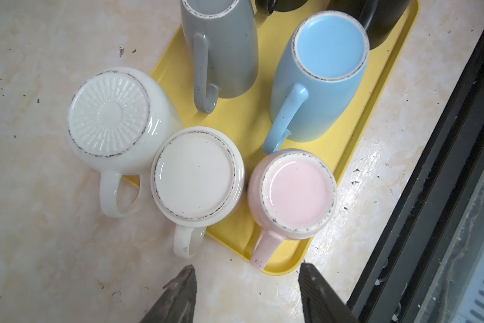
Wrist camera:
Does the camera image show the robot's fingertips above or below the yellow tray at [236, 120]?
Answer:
below
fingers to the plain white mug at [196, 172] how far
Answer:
94 millimeters
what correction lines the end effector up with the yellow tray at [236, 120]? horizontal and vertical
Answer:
left 11 millimeters; up 24 millimeters
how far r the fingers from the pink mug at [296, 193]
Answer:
62 millimeters
